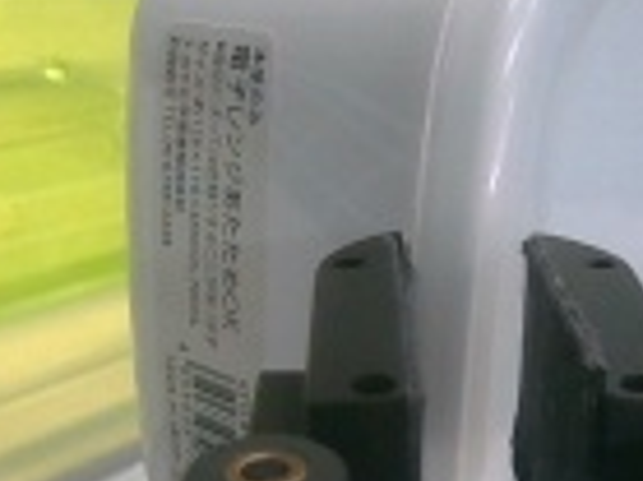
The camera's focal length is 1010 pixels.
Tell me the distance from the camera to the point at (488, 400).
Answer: 0.123 m
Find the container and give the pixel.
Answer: (506, 210)
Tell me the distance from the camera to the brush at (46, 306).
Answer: I can't see the brush here.
